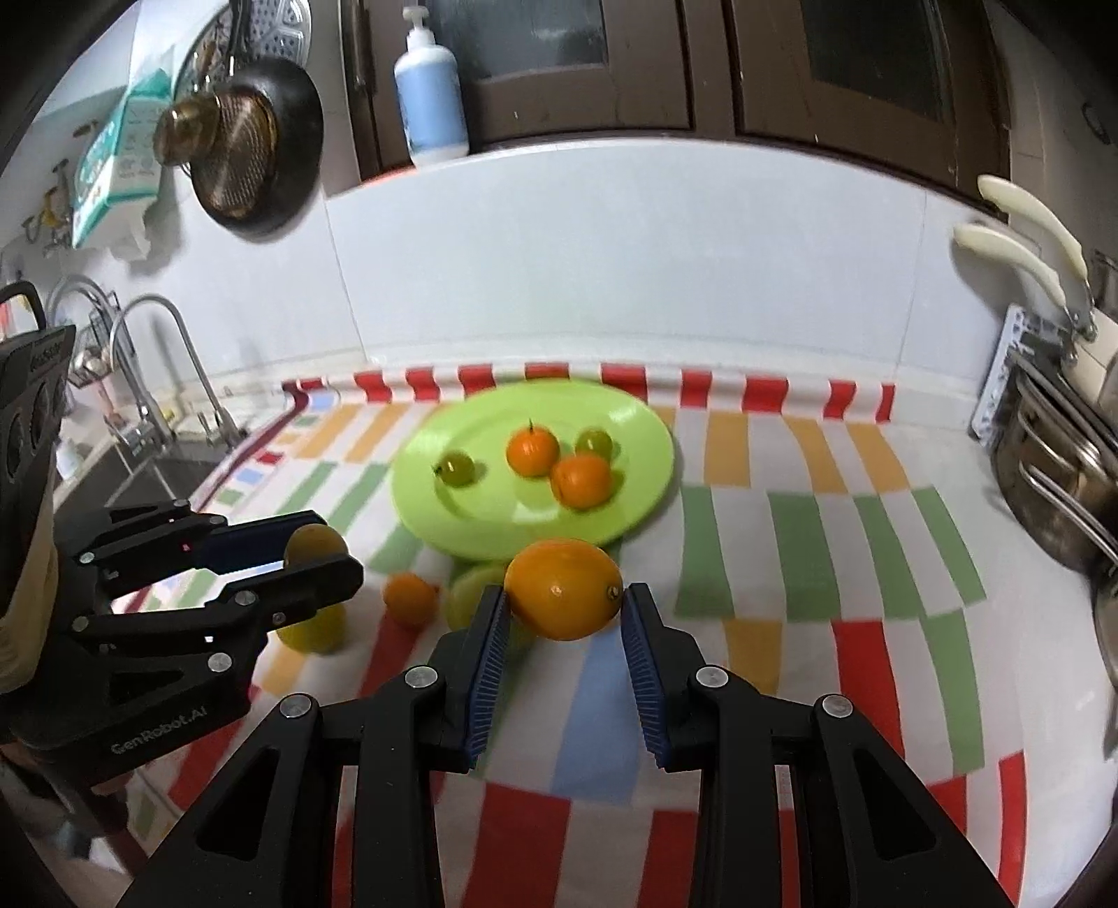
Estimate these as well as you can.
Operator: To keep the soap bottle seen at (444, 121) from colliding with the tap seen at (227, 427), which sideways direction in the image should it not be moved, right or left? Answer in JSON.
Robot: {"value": "left"}
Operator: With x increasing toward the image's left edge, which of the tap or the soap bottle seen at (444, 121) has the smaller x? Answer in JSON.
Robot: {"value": "the soap bottle"}
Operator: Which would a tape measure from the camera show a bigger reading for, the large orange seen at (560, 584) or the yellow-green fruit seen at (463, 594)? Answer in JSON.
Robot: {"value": "the yellow-green fruit"}
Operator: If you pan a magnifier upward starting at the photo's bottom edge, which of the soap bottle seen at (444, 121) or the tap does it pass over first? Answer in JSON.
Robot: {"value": "the tap"}
